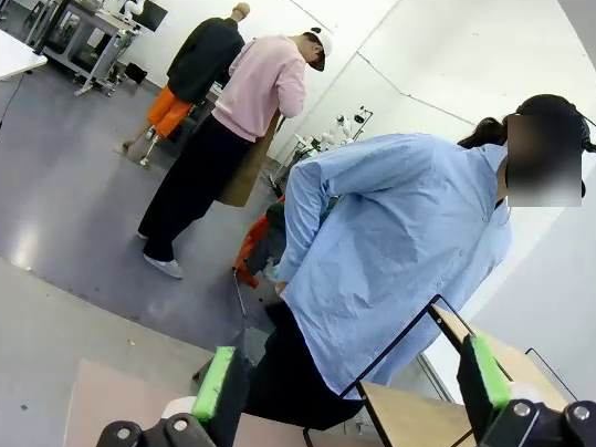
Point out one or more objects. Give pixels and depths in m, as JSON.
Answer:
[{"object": "shelf", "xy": [431, 420], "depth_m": 0.651}]

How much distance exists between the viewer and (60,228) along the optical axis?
6.638 ft

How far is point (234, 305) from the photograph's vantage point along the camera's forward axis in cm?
256.4

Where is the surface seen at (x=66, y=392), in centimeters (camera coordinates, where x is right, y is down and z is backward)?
(-88.9, 63.4, -125.4)

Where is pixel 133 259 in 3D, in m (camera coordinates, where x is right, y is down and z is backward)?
(-0.994, 0.213, -2.271)

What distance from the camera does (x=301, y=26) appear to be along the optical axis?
5.69 metres

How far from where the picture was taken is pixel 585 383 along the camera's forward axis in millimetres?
2630

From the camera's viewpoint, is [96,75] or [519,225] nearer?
[519,225]

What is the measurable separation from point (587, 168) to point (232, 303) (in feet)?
7.59

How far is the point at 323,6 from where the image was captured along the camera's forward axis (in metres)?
5.53

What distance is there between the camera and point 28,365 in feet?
3.99

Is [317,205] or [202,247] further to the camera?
[202,247]

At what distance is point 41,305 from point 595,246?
314.3cm

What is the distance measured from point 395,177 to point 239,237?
9.159 feet

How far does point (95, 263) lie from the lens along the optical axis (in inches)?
79.08

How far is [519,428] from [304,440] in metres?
0.68

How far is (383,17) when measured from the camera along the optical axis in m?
5.71

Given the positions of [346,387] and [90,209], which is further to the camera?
[90,209]
